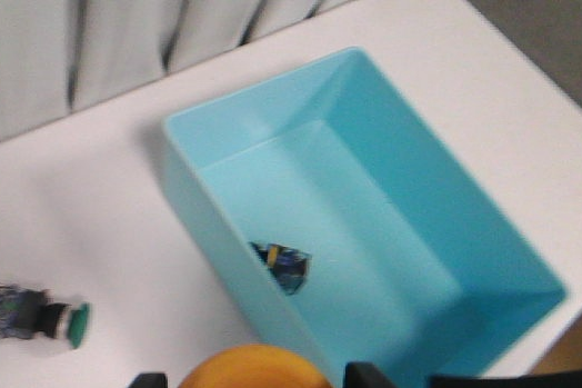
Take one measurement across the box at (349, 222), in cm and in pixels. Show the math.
True span: about 25.1 cm
Opposite edges: (245, 312), (442, 144)
Span in the image = sqrt((442 - 245)^2 + (312 - 144)^2) = 259 px
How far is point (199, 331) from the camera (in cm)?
48.2
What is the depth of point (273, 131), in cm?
58.2
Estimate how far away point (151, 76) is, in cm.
57.6
